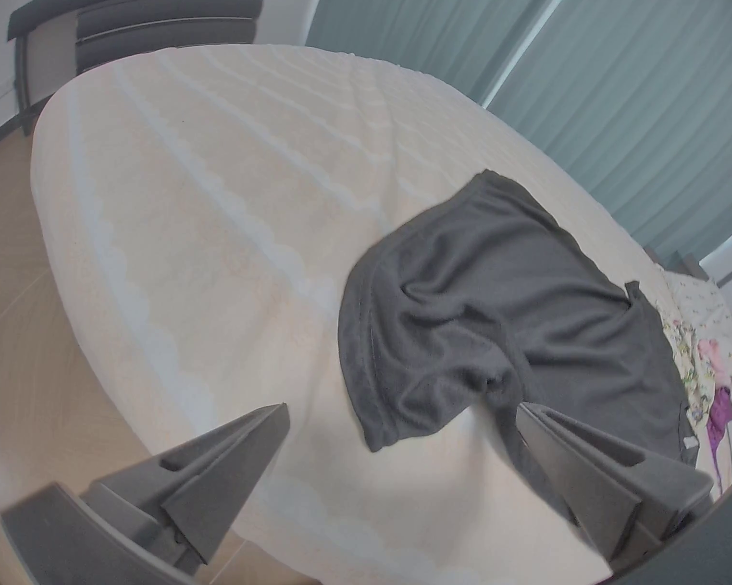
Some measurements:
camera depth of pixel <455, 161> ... 31.3 cm.
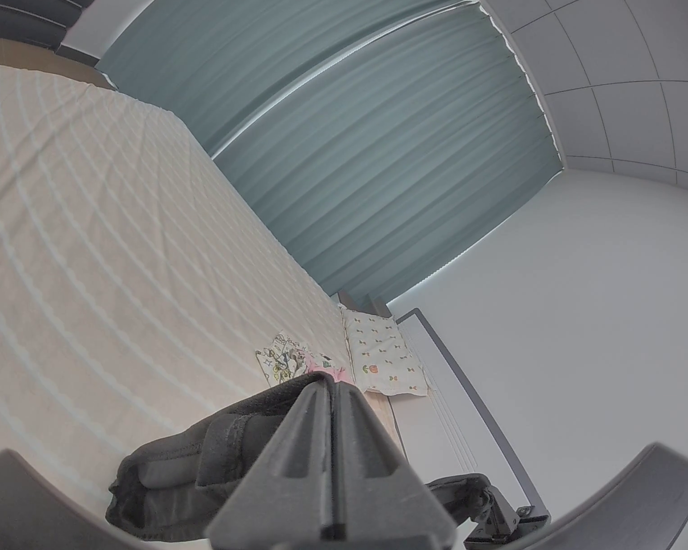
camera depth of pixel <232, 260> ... 77.0 cm.
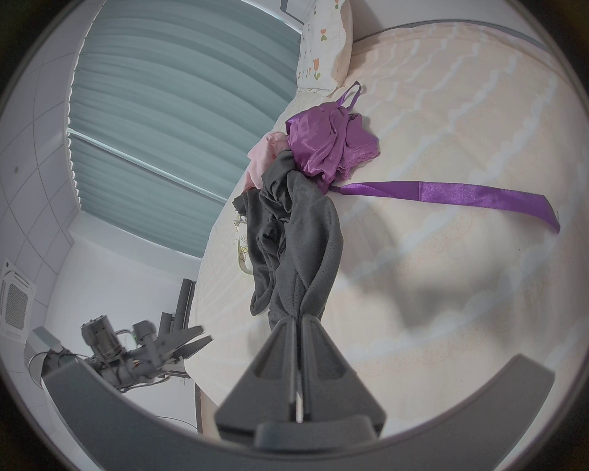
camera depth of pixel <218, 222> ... 137.0 cm.
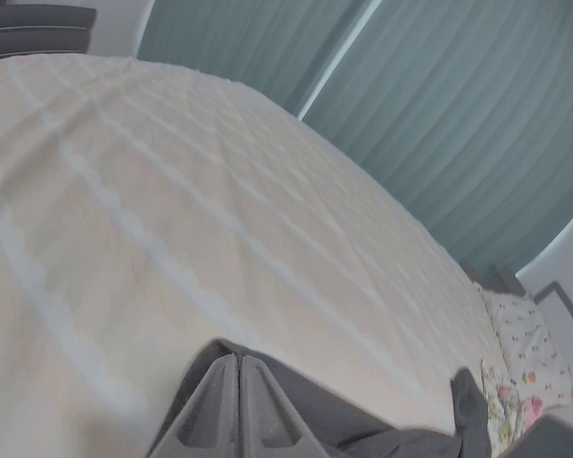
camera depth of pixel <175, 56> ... 133.1 cm.
